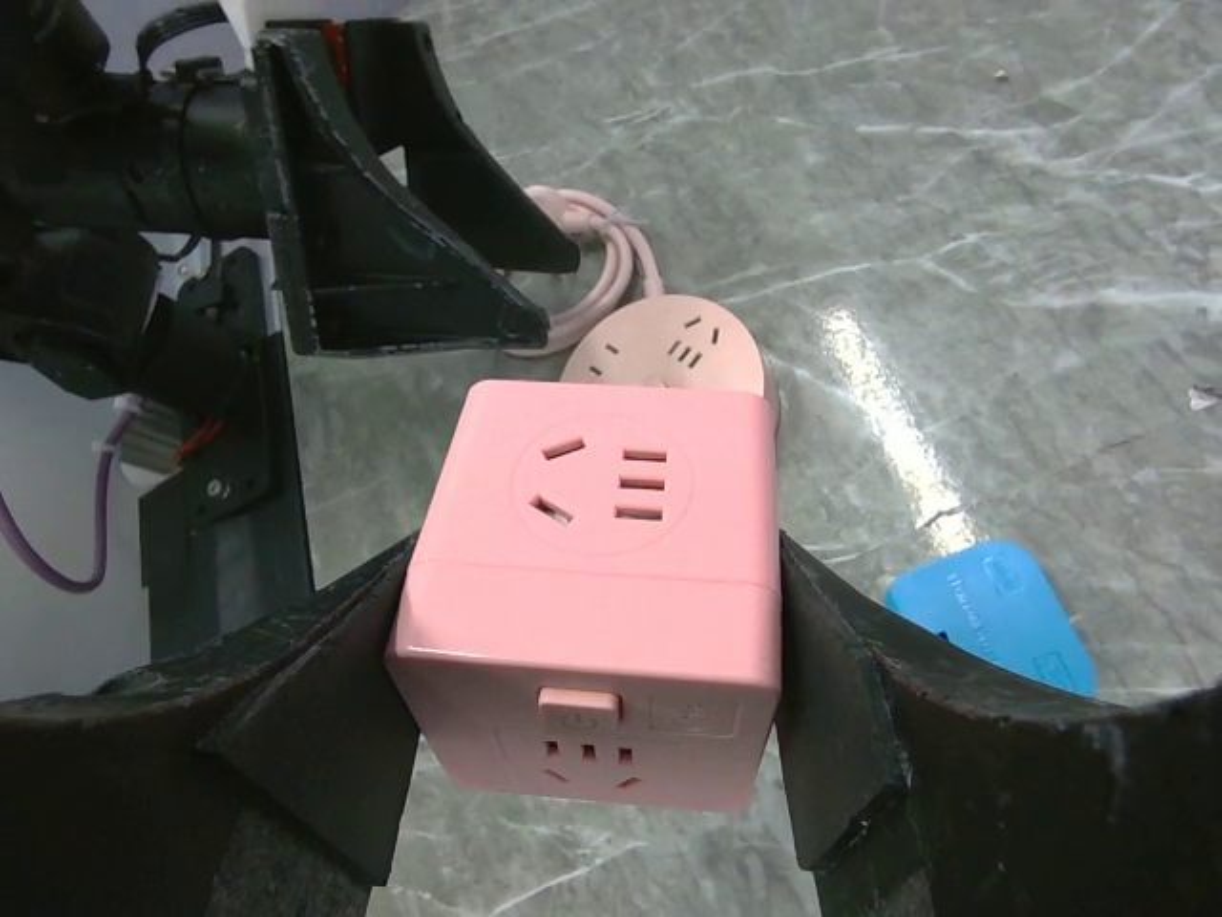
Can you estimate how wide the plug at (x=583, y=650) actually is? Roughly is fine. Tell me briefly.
Something like 2 inches.
